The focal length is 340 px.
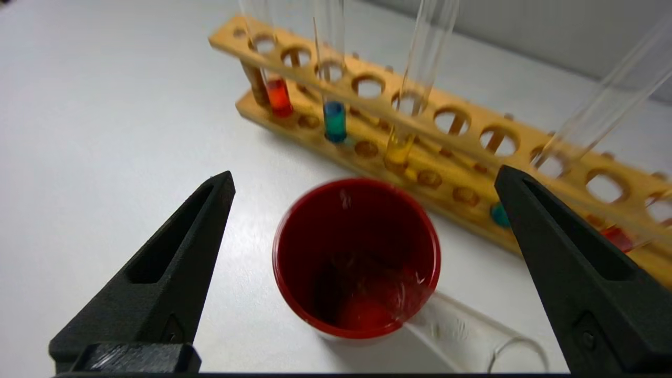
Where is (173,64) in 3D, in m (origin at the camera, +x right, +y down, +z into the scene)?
(-0.182, -0.142, 0.375)

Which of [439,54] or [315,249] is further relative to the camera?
[315,249]

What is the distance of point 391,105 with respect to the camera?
21.7 cm

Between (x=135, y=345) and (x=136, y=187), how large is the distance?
0.271 m

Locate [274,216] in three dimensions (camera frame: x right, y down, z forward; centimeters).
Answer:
(-5.2, 1.9, 27.6)

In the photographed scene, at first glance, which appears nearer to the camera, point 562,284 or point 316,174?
point 562,284

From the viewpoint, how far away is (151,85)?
359 mm

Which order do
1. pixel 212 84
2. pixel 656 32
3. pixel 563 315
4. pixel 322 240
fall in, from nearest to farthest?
1. pixel 563 315
2. pixel 656 32
3. pixel 322 240
4. pixel 212 84

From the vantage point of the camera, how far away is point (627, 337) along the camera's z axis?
0.218 feet

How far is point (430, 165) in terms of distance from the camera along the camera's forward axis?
10.92 inches

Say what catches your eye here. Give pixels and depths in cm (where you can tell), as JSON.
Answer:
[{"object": "empty tube", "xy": [466, 336]}, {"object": "orange-red tube", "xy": [277, 96], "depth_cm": 29.1}, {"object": "dark red tube", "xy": [614, 235]}, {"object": "blue tube", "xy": [334, 121], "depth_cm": 27.3}, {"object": "yellow tube", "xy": [399, 149], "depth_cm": 25.5}]

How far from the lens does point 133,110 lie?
0.341 metres

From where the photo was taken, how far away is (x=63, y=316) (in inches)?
9.51

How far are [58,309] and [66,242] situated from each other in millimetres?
53

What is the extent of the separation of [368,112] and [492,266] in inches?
5.70

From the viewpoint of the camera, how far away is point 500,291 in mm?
242

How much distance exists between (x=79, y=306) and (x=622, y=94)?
13.54 inches

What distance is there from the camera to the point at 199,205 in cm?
10.5
